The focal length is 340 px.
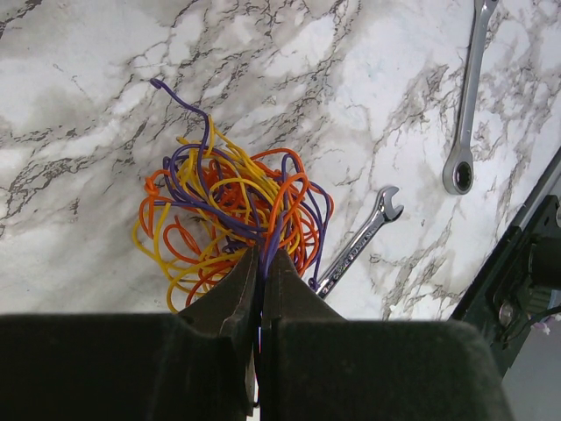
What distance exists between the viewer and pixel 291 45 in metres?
0.233

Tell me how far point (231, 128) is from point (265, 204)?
63 mm

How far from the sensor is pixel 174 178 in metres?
0.174

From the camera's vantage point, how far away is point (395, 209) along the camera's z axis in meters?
0.294

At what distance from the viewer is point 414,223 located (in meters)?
0.310

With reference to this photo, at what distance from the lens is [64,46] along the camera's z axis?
0.164 metres

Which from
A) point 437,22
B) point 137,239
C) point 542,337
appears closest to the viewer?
point 137,239

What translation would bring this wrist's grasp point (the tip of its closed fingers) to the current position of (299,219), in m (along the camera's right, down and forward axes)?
(0.015, -0.016, 0.030)

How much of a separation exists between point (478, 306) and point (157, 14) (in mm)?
400

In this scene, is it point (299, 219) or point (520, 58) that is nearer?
point (299, 219)

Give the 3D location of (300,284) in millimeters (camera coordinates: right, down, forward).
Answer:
(5, 20, 100)

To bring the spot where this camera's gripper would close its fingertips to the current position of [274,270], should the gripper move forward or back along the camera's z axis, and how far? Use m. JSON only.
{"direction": "back", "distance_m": 0.037}

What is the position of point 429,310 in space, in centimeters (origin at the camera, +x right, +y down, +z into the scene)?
(14.2, 9.2, 32.9)

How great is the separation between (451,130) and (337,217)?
0.558 feet

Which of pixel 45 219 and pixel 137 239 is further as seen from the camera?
pixel 137 239

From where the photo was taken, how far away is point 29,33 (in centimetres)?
15.7

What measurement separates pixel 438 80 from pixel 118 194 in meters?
0.298

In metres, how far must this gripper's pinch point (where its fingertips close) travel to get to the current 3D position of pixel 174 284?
0.069

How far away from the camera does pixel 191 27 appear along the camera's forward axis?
19.6 centimetres

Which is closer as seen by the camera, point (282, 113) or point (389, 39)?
point (282, 113)

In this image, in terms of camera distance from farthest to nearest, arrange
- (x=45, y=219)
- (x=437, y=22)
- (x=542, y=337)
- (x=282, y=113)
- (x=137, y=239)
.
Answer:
(x=542, y=337)
(x=437, y=22)
(x=282, y=113)
(x=137, y=239)
(x=45, y=219)

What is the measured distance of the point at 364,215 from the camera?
10.87 inches

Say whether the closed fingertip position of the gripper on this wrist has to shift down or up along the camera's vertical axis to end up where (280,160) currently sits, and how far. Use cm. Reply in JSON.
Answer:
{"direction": "up", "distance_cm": 5.6}

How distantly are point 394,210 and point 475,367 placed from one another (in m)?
0.270

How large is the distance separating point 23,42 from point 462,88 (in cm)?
35.8

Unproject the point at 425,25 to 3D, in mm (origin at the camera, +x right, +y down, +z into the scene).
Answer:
(130, -172, 309)

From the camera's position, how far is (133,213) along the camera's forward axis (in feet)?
0.603
